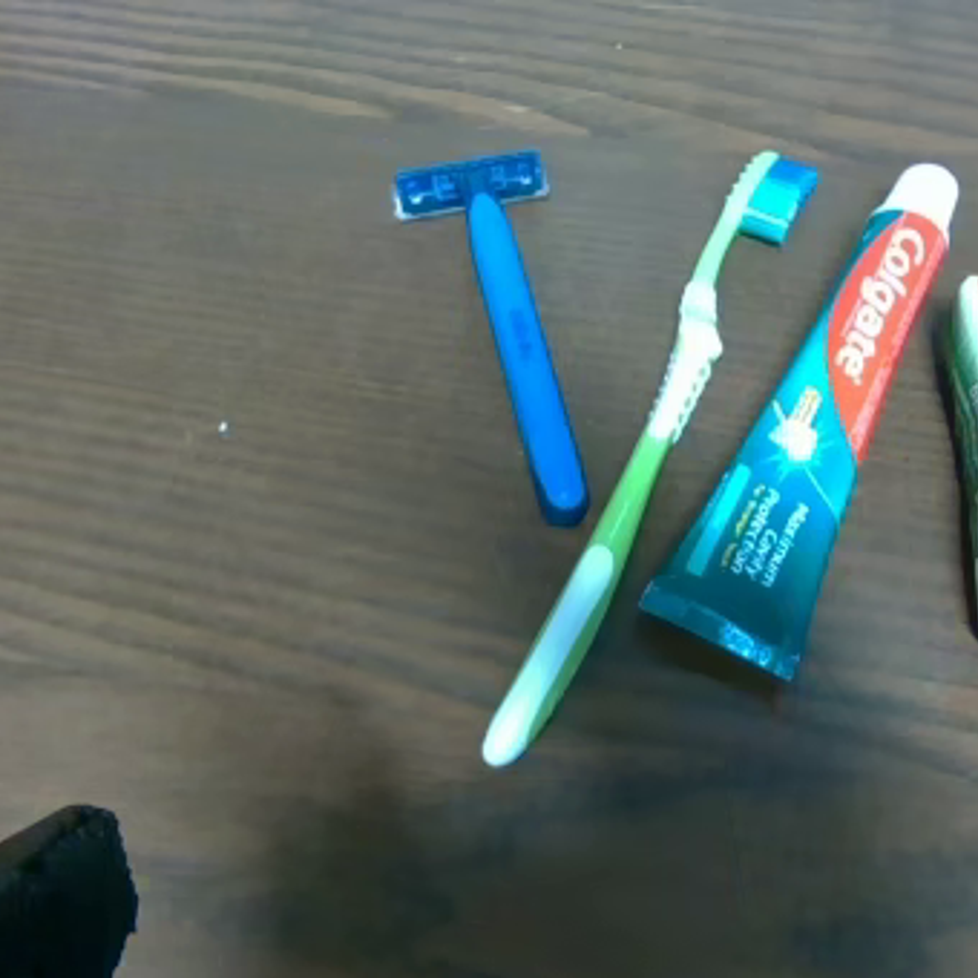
[request] Fingertips to the blue razor, what's the distance? Roughly is fine. Reply in plain English.
[reply] It's 8 inches.
